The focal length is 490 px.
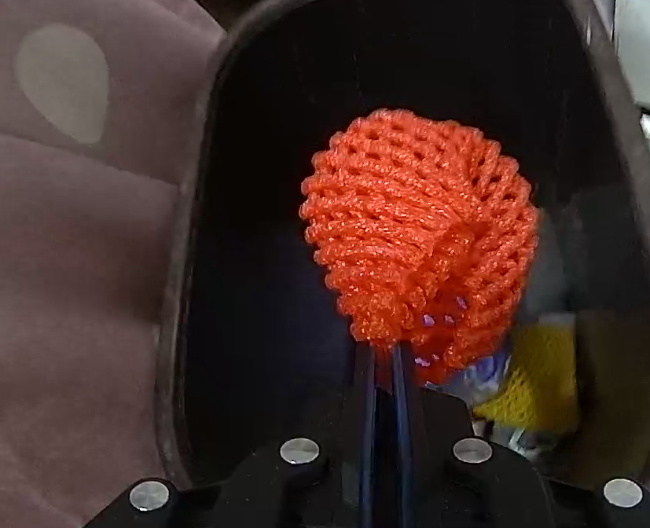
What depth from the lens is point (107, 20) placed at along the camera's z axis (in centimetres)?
22.5

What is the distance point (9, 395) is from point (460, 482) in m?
0.158

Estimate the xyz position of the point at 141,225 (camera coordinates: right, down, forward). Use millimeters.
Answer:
(-91, -18, 227)

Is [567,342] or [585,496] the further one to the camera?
[567,342]

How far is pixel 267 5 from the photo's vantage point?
0.850 feet

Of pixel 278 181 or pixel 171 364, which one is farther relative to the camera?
pixel 278 181

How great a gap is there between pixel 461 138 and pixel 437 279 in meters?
0.046

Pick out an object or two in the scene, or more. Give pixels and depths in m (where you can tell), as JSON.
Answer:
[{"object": "dark bin", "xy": [643, 171], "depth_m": 0.140}, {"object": "orange foam net sleeve", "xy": [420, 234]}]

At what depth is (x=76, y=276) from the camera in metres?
0.189

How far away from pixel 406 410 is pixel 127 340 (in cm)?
15.6

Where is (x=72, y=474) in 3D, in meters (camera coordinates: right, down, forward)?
(-0.102, 0.083, 0.160)

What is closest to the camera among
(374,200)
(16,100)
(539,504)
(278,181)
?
(539,504)

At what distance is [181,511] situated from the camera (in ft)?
0.233

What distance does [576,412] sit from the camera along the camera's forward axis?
0.321 meters

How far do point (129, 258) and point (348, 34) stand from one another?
185mm

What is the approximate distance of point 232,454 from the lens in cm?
22.0

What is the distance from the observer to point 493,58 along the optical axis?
27.3 cm

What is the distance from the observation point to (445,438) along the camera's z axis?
0.280 ft
